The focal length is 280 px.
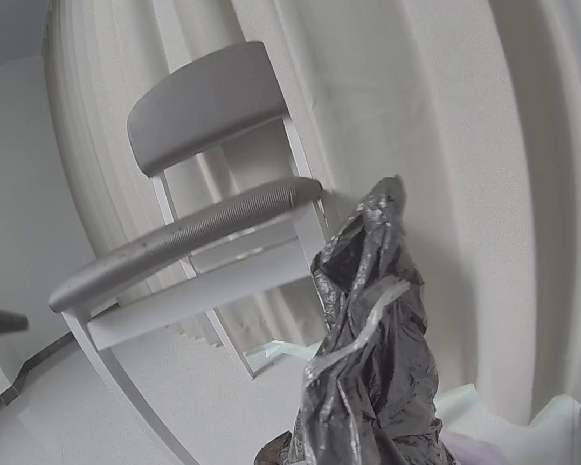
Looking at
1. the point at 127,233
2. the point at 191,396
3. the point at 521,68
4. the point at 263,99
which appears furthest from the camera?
the point at 127,233

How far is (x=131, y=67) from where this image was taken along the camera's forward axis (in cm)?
75.1

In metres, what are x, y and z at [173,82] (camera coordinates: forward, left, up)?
(0.617, 0.276, 0.348)

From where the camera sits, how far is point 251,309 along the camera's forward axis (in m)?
0.858

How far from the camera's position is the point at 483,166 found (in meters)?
0.263

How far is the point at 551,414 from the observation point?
0.262 meters

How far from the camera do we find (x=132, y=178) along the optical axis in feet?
3.315

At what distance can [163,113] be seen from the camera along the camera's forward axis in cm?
62.0

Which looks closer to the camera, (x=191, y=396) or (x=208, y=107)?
(x=208, y=107)

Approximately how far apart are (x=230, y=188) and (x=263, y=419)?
0.564m

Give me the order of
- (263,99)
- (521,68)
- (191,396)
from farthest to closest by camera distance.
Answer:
(191,396) → (263,99) → (521,68)

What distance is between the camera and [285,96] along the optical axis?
1.808ft

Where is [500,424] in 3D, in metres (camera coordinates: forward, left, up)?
(0.301, -0.338, -0.309)

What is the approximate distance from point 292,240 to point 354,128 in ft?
0.577

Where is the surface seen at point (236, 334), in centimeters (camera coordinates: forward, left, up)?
(86.6, 18.1, -31.8)

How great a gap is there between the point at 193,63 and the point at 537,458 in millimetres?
996

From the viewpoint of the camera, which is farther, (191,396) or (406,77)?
(191,396)

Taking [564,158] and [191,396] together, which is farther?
[191,396]

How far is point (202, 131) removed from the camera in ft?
2.015

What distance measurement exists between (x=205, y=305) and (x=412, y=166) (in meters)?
0.309

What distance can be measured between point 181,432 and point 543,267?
2.816ft

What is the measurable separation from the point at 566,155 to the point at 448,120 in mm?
148

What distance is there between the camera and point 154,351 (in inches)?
50.16
